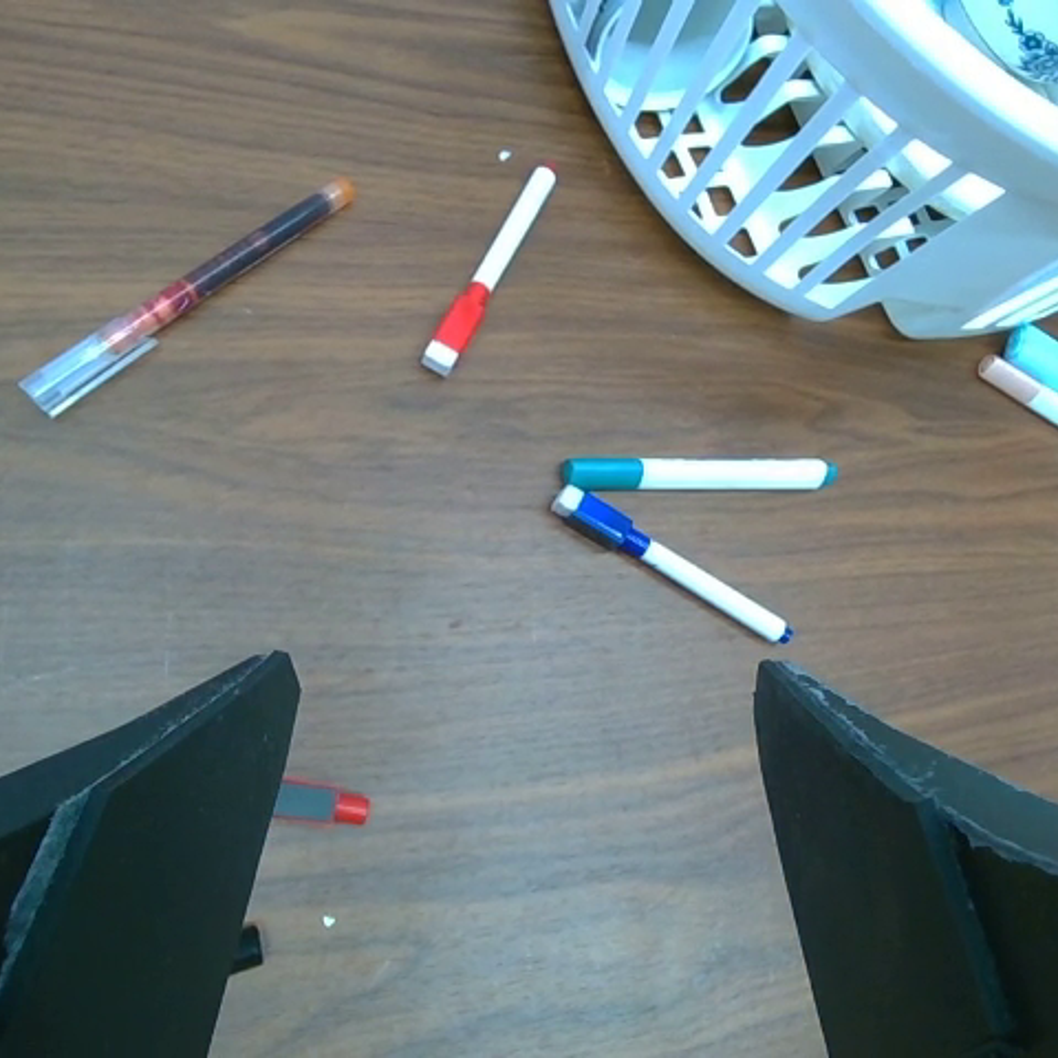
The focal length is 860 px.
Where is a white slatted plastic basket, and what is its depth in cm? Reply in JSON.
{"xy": [1028, 203], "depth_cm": 28.2}
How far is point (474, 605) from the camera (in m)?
0.319
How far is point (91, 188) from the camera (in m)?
0.311
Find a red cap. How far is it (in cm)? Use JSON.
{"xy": [351, 805], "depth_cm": 28.0}
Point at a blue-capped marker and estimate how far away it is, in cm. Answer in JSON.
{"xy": [587, 512], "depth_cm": 32.9}
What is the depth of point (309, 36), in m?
0.355
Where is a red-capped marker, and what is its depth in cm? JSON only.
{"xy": [459, 325], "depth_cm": 33.2}
